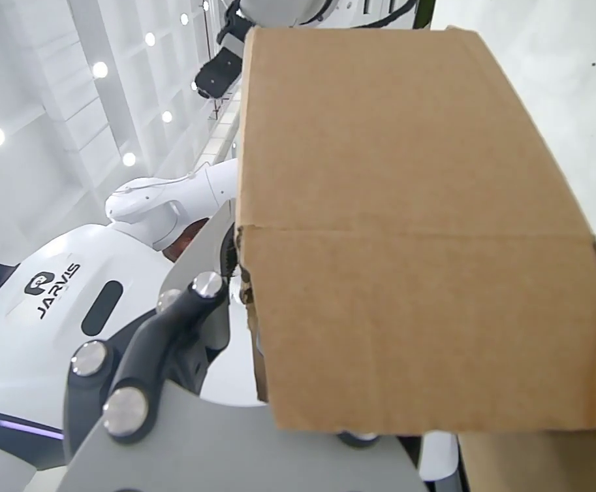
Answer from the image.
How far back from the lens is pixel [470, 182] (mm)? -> 69
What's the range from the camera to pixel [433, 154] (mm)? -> 72
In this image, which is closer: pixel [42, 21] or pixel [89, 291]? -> pixel [89, 291]
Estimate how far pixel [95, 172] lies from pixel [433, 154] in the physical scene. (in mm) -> 4835
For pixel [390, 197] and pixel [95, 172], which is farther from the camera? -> pixel [95, 172]
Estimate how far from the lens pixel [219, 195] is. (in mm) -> 531
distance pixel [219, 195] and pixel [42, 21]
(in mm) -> 4314
